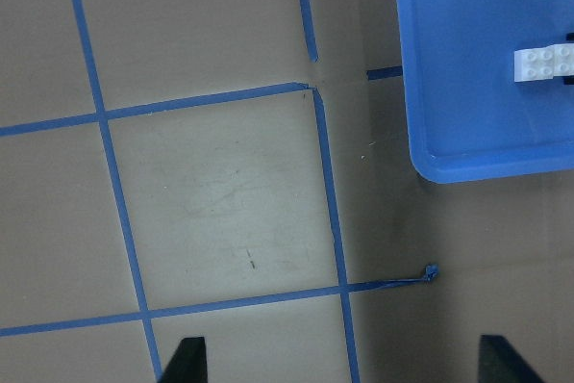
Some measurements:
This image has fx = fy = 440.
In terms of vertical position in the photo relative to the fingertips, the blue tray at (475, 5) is further up.
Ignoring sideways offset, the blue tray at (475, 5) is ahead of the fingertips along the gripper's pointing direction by 32.9 cm.
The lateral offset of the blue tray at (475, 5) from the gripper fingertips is 16.1 cm to the right.
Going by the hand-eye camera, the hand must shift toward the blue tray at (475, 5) up.
